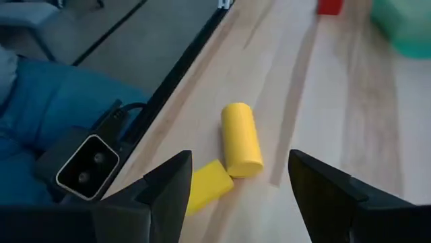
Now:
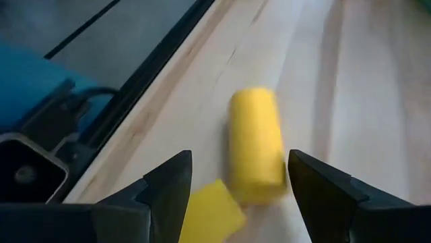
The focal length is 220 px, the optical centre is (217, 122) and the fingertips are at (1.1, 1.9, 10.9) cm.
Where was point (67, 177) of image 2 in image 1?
[118, 162]
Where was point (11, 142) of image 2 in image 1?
[93, 138]
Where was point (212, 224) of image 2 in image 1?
[210, 188]
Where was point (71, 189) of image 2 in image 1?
[118, 172]
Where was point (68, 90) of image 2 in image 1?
[118, 106]
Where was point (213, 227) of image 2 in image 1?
[210, 189]
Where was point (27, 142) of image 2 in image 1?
[100, 138]
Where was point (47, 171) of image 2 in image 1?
[110, 157]
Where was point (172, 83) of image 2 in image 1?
[183, 99]
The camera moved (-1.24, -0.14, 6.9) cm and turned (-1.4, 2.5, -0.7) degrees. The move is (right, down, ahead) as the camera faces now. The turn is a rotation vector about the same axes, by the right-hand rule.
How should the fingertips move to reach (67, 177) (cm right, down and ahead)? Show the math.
In image 1: (118, 162)
Lens distortion: small
Corrected for the turn = (118, 162) rotated by (1.4, -2.5, 0.7) degrees = (106, 156)
Parallax in x = 106 − 67 = 39 px
Pixels from centre = 106 − 217 = -111 px
Depth = (focal length × move right − pixels from centre × move ahead) ÷ parallax = (220 × (-1.24) − (-111) × 6.9) ÷ 39 = (-272.8 − (-765.9)) ÷ 39 = 493.1 ÷ 39 = 12.6 cm
Right of the camera ≈ -8.8 cm
Down from the camera ≈ 3.2 cm
Offset = (right, down, depth) − fingertips = (-8.8, 3.2, 12.6) − (1.1, 1.9, 10.9) = (-9.9, 1.3, 1.7) cm
Between the fingers? no
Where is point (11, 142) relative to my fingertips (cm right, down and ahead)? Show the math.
In image 1: (93, 138)
Lens distortion: small
Corrected for the turn = (93, 138) rotated by (1.4, -2.5, 0.7) degrees = (80, 131)
Parallax in x = 80 − 11 = 69 px
Pixels from centre = 80 − 217 = -137 px
Depth = (focal length × move right − pixels from centre × move ahead) ÷ parallax = (220 × (-1.24) − (-137) × 6.9) ÷ 69 = (-272.8 − (-945.3)) ÷ 69 = 672.5 ÷ 69 = 9.7 cm
Right of the camera = (x − centre x) × depth ÷ focal length = (11 − 217) × 9.7 ÷ 220 = -9.1 cm
Down from the camera = (y − centre y) × depth ÷ focal length = (142 − 122) × 9.7 ÷ 220 = 0.9 cm
Offset = (right, down, depth) − fingertips = (-9.1, 0.9, 9.7) − (1.1, 1.9, 10.9) = (-10.2, -1.0, -1.2) cm
Between the fingers? no
